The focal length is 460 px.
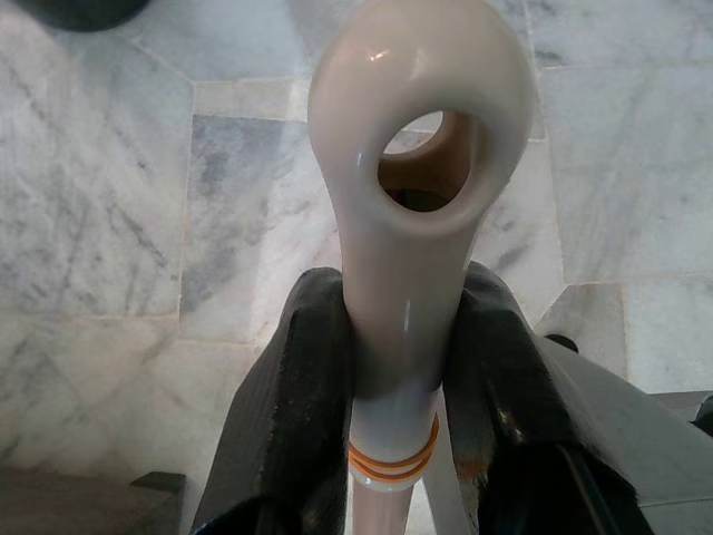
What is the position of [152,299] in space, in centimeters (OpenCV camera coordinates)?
(-29.7, 4.8, 64.9)

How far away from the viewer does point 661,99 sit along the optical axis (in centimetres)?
68.8

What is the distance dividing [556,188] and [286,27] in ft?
1.512

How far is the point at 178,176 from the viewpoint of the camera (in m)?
0.651

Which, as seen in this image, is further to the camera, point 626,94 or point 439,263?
point 626,94

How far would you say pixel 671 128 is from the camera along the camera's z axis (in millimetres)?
688

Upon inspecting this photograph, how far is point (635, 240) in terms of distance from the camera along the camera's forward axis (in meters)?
0.681

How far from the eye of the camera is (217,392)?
2.134 ft

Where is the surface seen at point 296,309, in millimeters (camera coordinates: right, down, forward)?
(-10, 7, 76)

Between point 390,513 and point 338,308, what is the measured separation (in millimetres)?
70

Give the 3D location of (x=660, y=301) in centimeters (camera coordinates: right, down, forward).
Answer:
(45.2, 5.4, 68.0)

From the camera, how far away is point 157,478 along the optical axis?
638 mm

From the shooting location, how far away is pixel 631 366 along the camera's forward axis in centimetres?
67.3

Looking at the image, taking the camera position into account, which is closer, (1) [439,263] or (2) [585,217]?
(1) [439,263]

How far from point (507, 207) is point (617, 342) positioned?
260 mm

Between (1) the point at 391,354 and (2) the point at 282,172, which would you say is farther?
(2) the point at 282,172

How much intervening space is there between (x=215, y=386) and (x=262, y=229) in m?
0.235

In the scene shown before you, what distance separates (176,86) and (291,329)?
0.691m

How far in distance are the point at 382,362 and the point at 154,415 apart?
67.2 centimetres

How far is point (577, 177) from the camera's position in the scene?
67.5cm

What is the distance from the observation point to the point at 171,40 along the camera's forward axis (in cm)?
65.5
